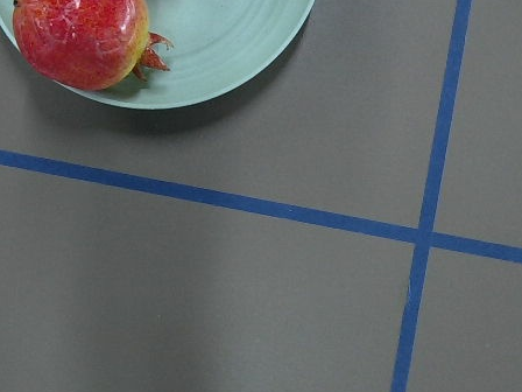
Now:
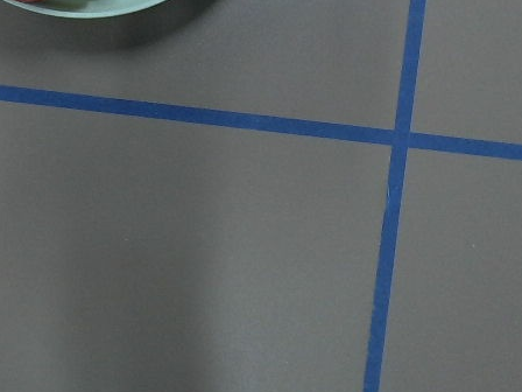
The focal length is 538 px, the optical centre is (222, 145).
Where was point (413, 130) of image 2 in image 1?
[435, 230]
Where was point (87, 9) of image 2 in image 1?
[140, 99]
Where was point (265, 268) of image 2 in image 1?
[287, 352]
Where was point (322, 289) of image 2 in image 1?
[340, 377]
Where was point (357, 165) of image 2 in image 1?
[381, 259]
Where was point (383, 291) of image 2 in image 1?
[399, 382]
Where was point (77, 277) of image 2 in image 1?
[107, 347]
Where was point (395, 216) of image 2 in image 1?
[414, 311]
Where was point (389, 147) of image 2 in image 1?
[412, 245]
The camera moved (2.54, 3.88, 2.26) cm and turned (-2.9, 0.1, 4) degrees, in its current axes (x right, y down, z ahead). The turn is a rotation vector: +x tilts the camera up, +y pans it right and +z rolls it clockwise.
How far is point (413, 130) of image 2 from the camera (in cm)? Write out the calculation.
In image 1: (435, 230)
Lens distortion: small
With the camera's turn undone = (435, 230) rotated by (2.9, -0.1, -4) degrees = (437, 187)
Disparity in y = 187 - 130 = 57 px
Pixels from centre = 187 - 145 = 42 px
Depth = (focal length · move down - pixels from centre · move ahead) / disparity = (538 · 3.88 - 42 · 2.26) / 57 = (2087.44 - 94.92) / 57 = 1992.52 / 57 = 35.0 cm
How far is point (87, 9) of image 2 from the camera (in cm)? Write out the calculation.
In image 1: (140, 99)
Lens distortion: small
With the camera's turn undone = (140, 99) rotated by (2.9, -0.1, -4) degrees = (135, 77)
Disparity in y = 77 - 9 = 68 px
Pixels from centre = 77 - 145 = -68 px
Depth = (focal length · move down - pixels from centre · move ahead) / disparity = (538 · 3.88 - (-68) · 2.26) / 68 = (2087.44 - (-153.68)) / 68 = 2241.12 / 68 = 33.0 cm
